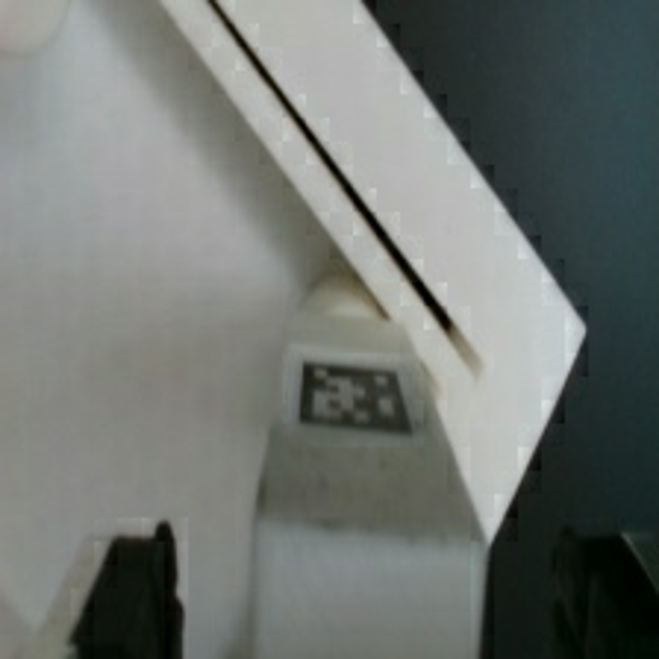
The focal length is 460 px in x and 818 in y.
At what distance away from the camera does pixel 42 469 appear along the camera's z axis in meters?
0.150

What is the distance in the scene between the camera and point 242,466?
0.153 meters

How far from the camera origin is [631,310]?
0.506ft

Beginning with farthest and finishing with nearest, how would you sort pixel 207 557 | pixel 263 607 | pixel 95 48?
pixel 207 557
pixel 95 48
pixel 263 607

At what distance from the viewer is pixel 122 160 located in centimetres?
13.8

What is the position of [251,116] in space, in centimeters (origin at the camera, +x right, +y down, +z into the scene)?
(-2.0, -2.9, 11.4)

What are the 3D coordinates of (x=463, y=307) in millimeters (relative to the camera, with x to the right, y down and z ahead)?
(34, -3, 123)

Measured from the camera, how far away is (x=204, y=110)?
137mm

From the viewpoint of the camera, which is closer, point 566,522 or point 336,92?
point 336,92

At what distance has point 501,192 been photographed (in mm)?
147

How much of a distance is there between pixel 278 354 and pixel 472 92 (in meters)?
0.076

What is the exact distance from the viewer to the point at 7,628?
0.156 metres

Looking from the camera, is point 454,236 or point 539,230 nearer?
point 454,236

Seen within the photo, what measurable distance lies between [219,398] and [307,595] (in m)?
0.095

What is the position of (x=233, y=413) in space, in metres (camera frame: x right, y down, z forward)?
(-0.032, 0.016, 0.150)

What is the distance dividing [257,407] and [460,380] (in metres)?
0.064

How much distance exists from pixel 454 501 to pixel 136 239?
11.2 cm

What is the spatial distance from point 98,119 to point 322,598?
0.115 metres

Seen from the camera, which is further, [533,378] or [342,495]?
[533,378]

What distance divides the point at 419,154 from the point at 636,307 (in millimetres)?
90

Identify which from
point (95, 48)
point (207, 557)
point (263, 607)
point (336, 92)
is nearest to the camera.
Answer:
point (263, 607)

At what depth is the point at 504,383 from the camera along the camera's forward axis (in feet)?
0.415

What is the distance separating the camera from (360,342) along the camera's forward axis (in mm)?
111
